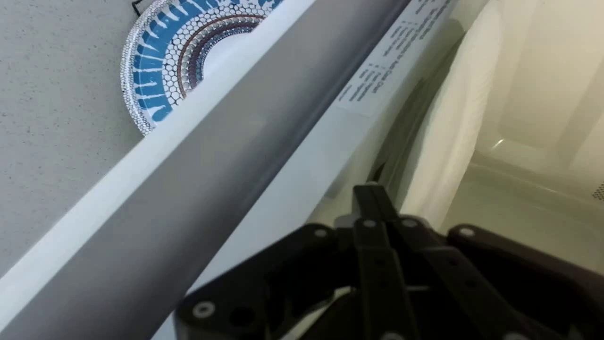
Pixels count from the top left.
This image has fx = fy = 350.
Of the spot at pixel (x=573, y=204) and the spot at pixel (x=356, y=240), the one farther from the camera is the spot at pixel (x=573, y=204).
Measured from the camera, the microwave at (x=528, y=231) is 44 centimeters away.
In camera coordinates, the spot at pixel (x=145, y=200) has a depth of 14 centimeters.
From where the picture was taken, the spot at pixel (x=309, y=35) is about 19 centimeters away.
Comparing the spot at pixel (x=453, y=158) with the spot at pixel (x=471, y=177), the object at greater depth is the spot at pixel (x=471, y=177).
Along the camera's viewing axis, the spot at pixel (x=482, y=54) is 27 centimeters out.
Going straight from the microwave at (x=528, y=231) to the spot at pixel (x=453, y=158) covers 19 centimeters.
